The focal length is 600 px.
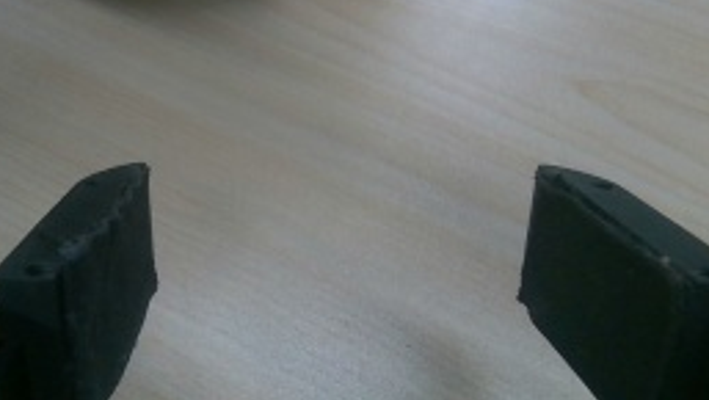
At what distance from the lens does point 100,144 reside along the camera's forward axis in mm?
146

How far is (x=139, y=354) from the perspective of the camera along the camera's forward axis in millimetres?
122

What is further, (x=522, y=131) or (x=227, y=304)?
(x=522, y=131)

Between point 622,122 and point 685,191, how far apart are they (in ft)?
0.077

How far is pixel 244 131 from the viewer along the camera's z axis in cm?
15.3

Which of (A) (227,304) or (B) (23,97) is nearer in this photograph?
(A) (227,304)

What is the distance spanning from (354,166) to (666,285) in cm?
8.8

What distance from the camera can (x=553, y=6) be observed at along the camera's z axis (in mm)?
192

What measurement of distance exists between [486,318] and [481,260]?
1.4cm

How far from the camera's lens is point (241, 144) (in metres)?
0.151

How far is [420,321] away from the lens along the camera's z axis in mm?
133

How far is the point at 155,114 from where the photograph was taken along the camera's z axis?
0.502 feet

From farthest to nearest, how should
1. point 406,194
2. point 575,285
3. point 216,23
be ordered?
point 216,23
point 406,194
point 575,285

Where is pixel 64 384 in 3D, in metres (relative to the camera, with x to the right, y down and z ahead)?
(-0.033, 0.021, 0.066)

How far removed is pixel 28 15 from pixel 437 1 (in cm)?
12.5

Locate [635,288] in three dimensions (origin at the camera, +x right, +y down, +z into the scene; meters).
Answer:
(0.034, 0.010, 0.077)

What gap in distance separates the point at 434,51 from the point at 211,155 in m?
0.073

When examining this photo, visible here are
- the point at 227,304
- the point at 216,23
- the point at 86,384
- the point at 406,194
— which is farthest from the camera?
the point at 216,23

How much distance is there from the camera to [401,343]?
0.130m

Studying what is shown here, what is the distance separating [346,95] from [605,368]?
0.331ft

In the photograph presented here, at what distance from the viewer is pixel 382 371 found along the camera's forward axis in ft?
0.416

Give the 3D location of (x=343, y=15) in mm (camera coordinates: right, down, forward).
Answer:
(-4, -56, 180)

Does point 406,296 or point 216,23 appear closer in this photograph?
point 406,296
